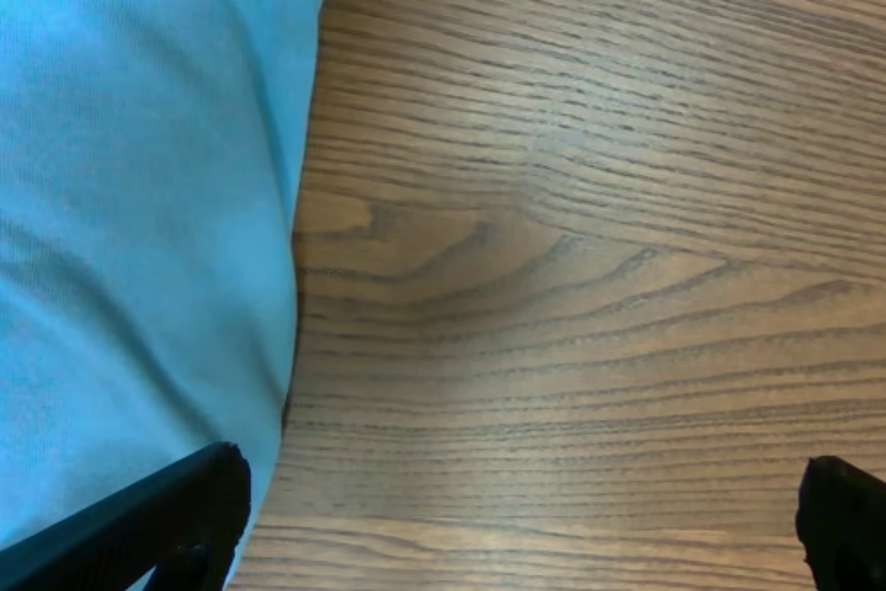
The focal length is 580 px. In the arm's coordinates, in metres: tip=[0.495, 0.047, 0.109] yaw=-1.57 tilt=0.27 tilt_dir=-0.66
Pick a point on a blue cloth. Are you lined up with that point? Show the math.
Blue cloth: pixel (137, 50)
Where the gripper would land: (472, 289)
Error right in the image ≈ -0.092 m
Error up in the image ≈ 0.076 m
Image right, in the arm's axes = (cos(yaw), sin(yaw)) = (cos(-1.57), sin(-1.57)) = (0.001, -1.000)
Image up, in the arm's axes = (-sin(yaw), cos(yaw)) = (1.000, 0.001)
Move = error right × image right + error up × image up = -0.092 × (0.001, -1.000) + 0.076 × (1.000, 0.001) = (0.076, 0.092) m
Goal = tip + move = (0.495, 0.047) + (0.076, 0.092) = (0.571, 0.139) m
Distance to move = √(0.076² + 0.092²) = 0.119 m
Lined up (within 0.02 m)? 0.119 ≥ 0.02, so no
